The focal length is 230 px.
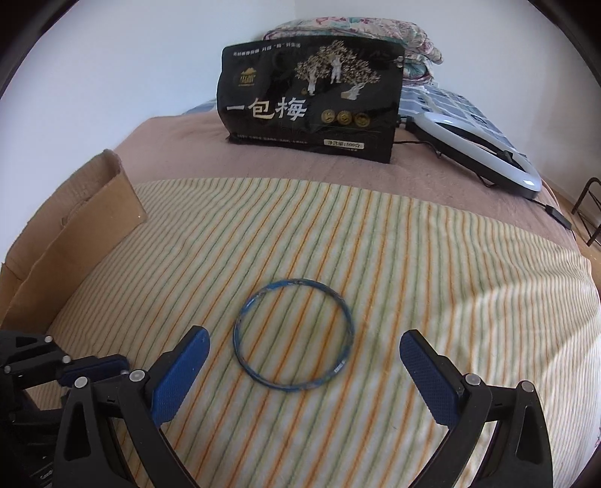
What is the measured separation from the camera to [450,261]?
14.9 cm

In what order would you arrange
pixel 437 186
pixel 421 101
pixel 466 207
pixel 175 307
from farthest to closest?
1. pixel 421 101
2. pixel 437 186
3. pixel 466 207
4. pixel 175 307

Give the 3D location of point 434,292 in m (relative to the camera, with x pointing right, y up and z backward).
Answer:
(0.088, -0.021, -0.135)

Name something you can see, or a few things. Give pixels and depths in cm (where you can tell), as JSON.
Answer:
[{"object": "black bag", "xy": [311, 97], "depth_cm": 21.6}, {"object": "blue bangle", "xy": [294, 335]}]

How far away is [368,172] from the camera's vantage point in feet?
0.752

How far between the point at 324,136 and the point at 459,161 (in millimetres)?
177

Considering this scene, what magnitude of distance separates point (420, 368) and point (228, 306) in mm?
115

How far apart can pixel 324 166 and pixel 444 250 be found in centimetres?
15.3

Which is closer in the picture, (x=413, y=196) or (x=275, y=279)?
(x=275, y=279)

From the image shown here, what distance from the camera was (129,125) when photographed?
40.0cm

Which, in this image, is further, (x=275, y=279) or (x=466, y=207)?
(x=466, y=207)

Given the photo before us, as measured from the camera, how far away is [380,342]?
0.394 feet

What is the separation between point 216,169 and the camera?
0.811 feet

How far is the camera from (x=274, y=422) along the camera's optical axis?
0.098 m

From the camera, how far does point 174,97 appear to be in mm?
492

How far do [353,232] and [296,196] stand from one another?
6.4 cm

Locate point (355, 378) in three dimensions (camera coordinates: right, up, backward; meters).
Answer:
(0.028, -0.062, -0.110)

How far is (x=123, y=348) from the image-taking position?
0.392ft
